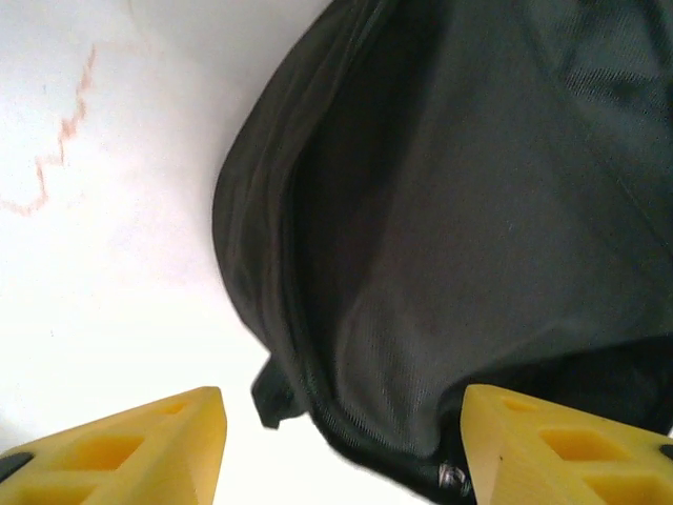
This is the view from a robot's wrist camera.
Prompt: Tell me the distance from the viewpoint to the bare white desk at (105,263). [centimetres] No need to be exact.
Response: 21

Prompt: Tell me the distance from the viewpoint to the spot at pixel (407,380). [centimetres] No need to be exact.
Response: 15

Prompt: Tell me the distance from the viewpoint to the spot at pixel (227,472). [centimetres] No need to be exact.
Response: 25

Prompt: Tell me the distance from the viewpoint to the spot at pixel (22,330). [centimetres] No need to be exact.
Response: 20

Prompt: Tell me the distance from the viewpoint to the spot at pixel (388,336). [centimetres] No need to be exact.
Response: 15

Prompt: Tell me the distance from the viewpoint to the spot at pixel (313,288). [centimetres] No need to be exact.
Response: 15

